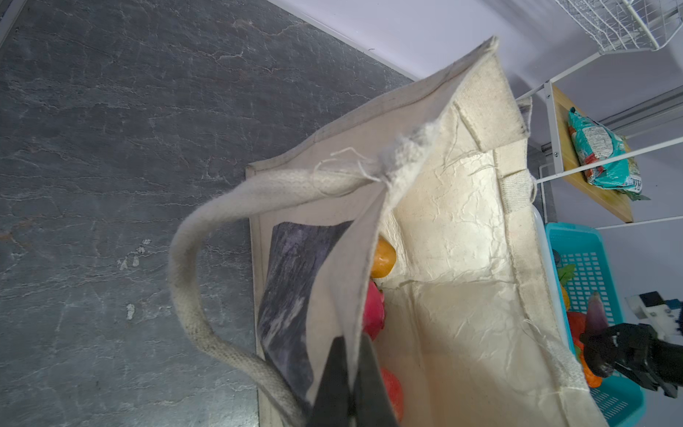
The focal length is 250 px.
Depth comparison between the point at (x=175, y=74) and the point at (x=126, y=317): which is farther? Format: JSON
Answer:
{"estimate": "point at (x=175, y=74)"}
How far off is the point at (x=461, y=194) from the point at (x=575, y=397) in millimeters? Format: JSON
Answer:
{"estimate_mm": 184}
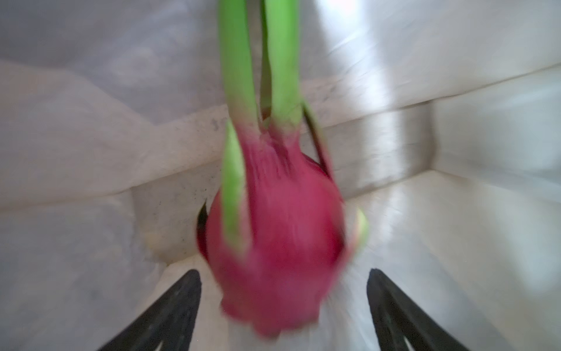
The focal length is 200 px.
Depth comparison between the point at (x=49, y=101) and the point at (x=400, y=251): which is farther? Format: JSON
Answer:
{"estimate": "point at (x=400, y=251)"}
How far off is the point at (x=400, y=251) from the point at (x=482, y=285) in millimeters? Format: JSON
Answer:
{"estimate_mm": 45}
